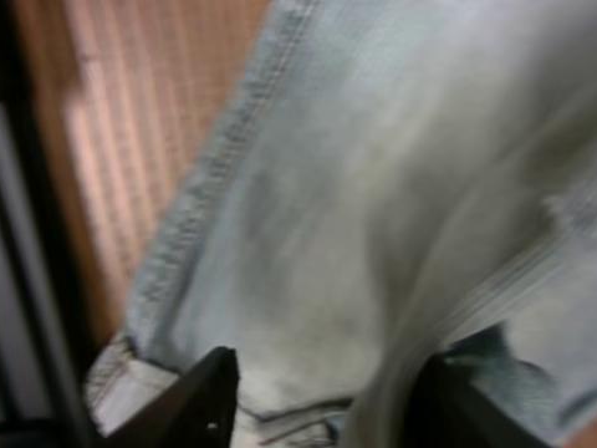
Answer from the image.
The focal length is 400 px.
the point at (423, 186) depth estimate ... 0.163 m
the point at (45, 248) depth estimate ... 0.168 m
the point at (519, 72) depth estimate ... 0.152 m
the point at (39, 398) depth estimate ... 0.180 m
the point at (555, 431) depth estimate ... 0.189 m
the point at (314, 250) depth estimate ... 0.176 m
